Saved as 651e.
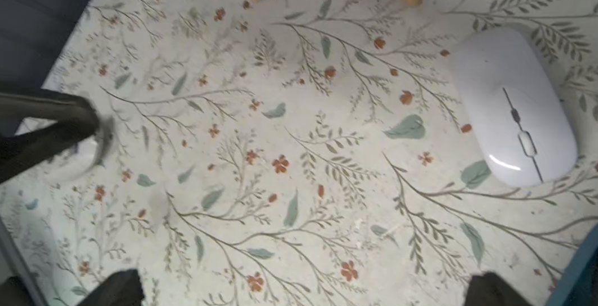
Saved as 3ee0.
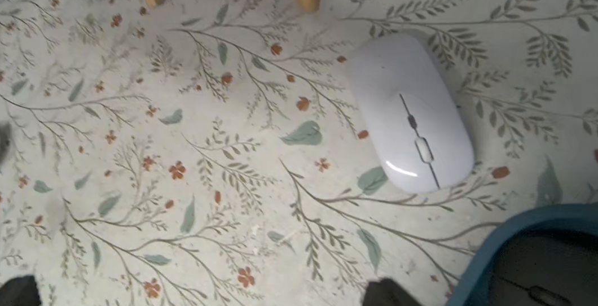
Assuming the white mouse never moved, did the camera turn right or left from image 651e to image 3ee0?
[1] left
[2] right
2

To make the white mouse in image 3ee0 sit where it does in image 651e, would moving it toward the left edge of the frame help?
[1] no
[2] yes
1

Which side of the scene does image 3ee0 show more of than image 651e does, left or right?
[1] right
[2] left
1

